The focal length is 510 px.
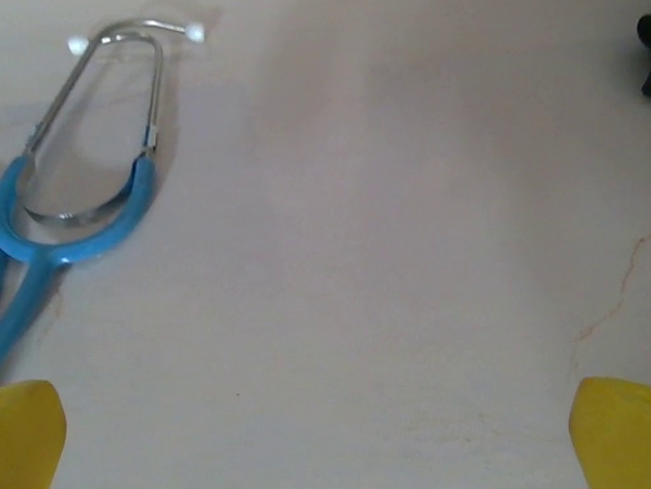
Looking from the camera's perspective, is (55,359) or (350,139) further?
(350,139)

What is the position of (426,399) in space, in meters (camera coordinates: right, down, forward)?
(0.031, 0.048, 0.161)

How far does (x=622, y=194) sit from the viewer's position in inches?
8.23

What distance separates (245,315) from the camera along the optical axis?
183 mm

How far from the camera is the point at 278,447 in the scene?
15.4cm

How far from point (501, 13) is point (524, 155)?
134 millimetres

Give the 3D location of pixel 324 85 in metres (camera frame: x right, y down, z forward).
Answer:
(0.000, -0.087, 0.271)

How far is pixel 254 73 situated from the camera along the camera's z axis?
28.4 centimetres

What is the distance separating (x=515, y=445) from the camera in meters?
0.151

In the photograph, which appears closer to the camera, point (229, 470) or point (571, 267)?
point (229, 470)

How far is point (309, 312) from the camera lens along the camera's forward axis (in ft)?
0.600

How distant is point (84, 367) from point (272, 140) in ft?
0.427

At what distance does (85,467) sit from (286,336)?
0.073 metres

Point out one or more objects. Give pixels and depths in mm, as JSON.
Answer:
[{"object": "blue stethoscope", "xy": [68, 251], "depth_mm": 195}]

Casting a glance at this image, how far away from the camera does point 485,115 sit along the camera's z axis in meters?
0.246

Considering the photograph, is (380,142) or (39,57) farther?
(39,57)

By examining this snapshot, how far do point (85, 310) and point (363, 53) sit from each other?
204 millimetres

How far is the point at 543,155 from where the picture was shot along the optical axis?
226 millimetres
